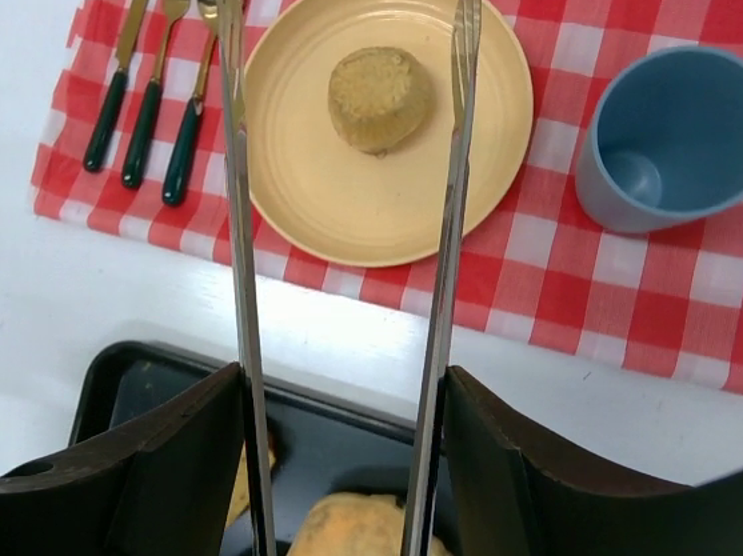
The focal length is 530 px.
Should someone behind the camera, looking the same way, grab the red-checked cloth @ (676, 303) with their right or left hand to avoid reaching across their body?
right
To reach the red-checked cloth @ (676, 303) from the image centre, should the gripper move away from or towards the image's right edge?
towards
